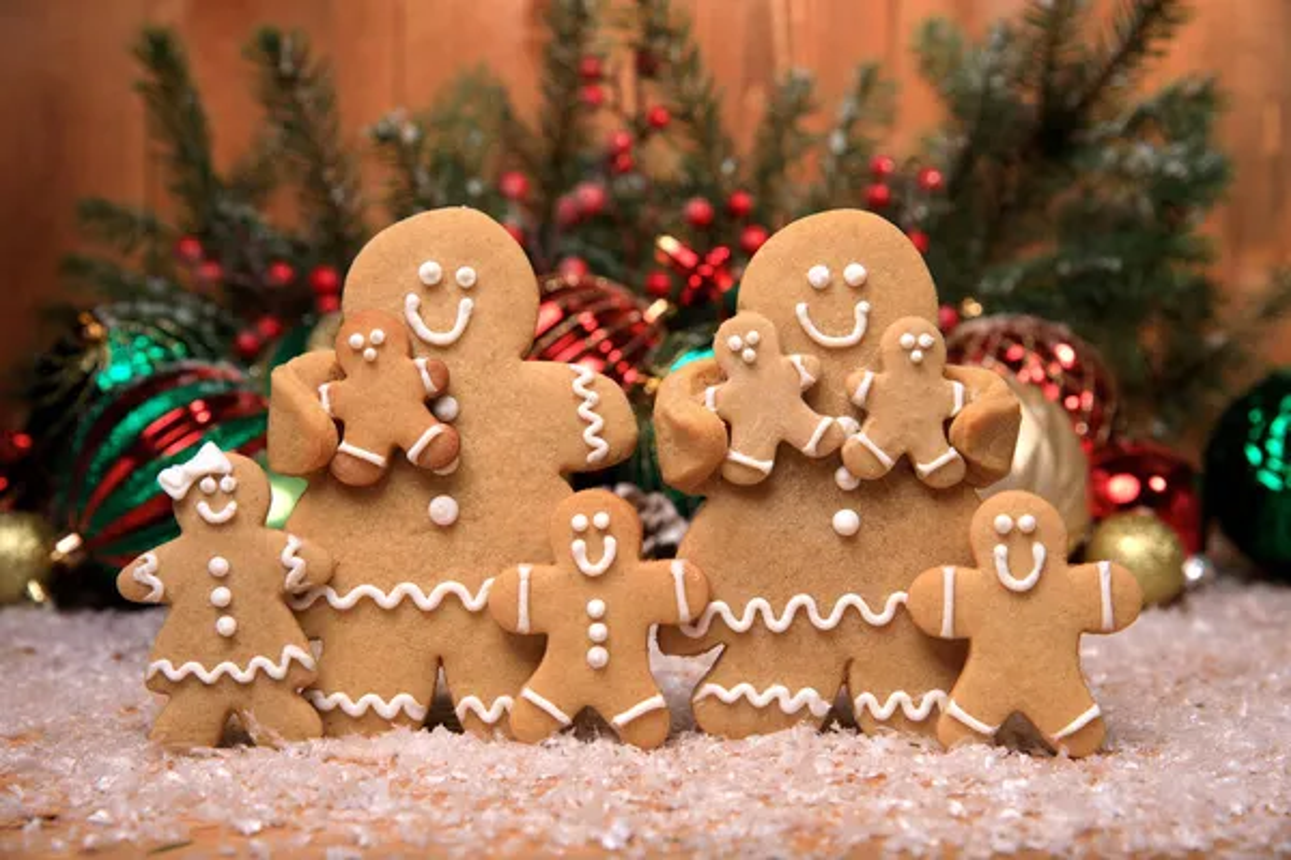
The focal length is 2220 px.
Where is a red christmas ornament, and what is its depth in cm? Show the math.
Position in the image: (1044, 366)
Edge pixels: (962, 323), (1115, 409)
Size in pixels = √((1115 − 962)² + (409 − 323)²) = 176 px
Actual size ≈ 7.5 cm
Depth = focal length × actual size ÷ size in pixels = 2220 × 7.5 ÷ 176 = 94.6 cm
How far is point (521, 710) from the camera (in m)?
0.66
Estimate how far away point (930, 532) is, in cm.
66.6
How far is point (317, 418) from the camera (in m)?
0.66
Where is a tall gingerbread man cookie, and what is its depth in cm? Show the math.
Position in the image: (429, 514)
Edge pixels: (403, 725), (485, 218)
Size in pixels = √((485 − 403)² + (725 − 218)²) = 514 px
Actual size ≈ 15.6 cm
Depth = focal length × actual size ÷ size in pixels = 2220 × 15.6 ÷ 514 = 67.4 cm
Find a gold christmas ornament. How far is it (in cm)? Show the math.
Position in the image: (1048, 461)
Edge pixels: (1020, 383), (1074, 547)
Size in pixels = √((1074 − 1020)² + (547 − 383)²) = 173 px
Actual size ≈ 6.7 cm
Depth = focal length × actual size ÷ size in pixels = 2220 × 6.7 ÷ 173 = 86.0 cm
